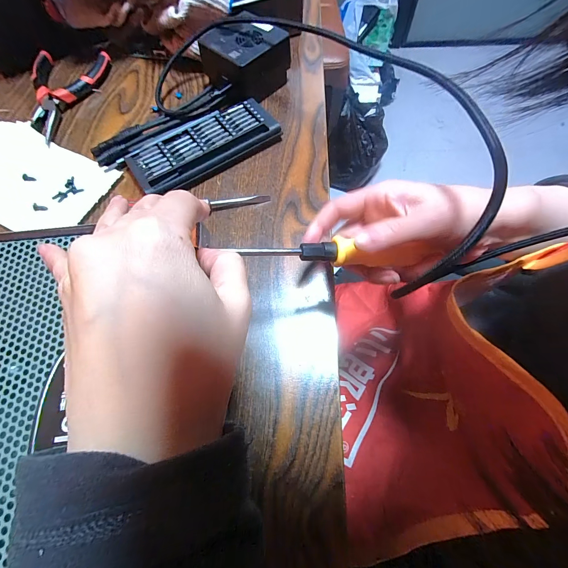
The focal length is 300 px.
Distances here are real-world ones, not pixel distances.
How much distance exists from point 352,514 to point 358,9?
1.69 metres

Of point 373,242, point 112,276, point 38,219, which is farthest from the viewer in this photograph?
point 38,219

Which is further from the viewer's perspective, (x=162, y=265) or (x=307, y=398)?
(x=307, y=398)

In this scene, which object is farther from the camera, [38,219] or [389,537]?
[38,219]

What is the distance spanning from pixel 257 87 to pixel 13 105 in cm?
29.6

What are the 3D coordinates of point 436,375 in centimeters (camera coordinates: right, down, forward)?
(14.6, 8.8, 28.3)

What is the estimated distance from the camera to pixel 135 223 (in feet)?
0.34

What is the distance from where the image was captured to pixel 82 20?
0.35m

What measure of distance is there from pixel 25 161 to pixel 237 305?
350mm

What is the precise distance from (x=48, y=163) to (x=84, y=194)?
0.211ft

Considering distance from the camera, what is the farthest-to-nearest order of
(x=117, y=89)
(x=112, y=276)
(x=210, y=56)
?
(x=117, y=89) → (x=210, y=56) → (x=112, y=276)

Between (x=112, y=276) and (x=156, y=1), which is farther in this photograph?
(x=156, y=1)

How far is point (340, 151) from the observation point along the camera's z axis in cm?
108.6

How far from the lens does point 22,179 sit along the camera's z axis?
30.6 cm

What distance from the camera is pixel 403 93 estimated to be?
4.477 ft

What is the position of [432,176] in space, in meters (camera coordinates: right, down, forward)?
(0.629, -0.455, 1.254)

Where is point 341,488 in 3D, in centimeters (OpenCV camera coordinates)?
(3.9, 13.7, 19.8)

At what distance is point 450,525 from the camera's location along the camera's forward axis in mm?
161

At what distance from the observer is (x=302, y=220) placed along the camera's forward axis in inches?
11.21

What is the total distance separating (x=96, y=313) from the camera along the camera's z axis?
3.83 inches

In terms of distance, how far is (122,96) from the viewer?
1.180ft

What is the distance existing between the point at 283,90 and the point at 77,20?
0.853 feet

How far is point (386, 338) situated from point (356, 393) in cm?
8.9
